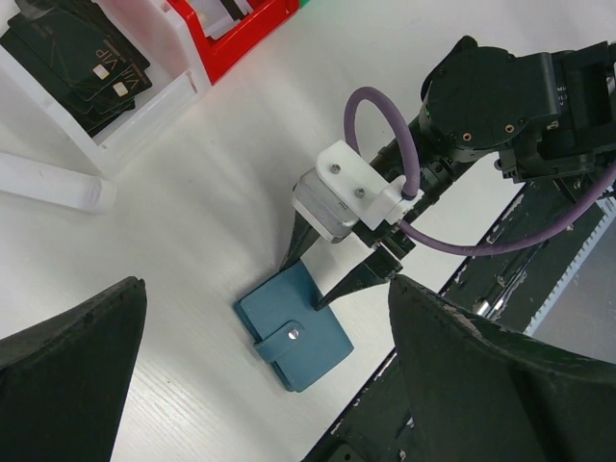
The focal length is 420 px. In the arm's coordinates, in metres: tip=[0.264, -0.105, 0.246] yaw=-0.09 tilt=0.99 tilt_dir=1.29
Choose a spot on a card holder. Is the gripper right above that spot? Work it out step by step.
Card holder: pixel (302, 344)
Going straight down, the gripper lands at: (197, 273)
Offset right in the image ~ 0.095 m
Offset up in the image ~ -0.066 m
Image right, in the arm's axes = (cos(yaw), sin(yaw)) = (cos(-0.09), sin(-0.09)) = (0.996, -0.090)
Image up, in the arm's axes = (-sin(yaw), cos(yaw)) = (0.090, 0.996)
Move = offset right * image right + offset up * image up = 0.095 * (0.996, -0.090) + (-0.066) * (0.090, 0.996) = (0.089, -0.074) m
New position = tip + move = (0.264, -0.105) + (0.089, -0.074) = (0.353, -0.179) m
Length of the move = sqrt(0.089**2 + (-0.074)**2) = 0.116 m
Lined up (within 0.02 m)? 0.116 >= 0.02, so no
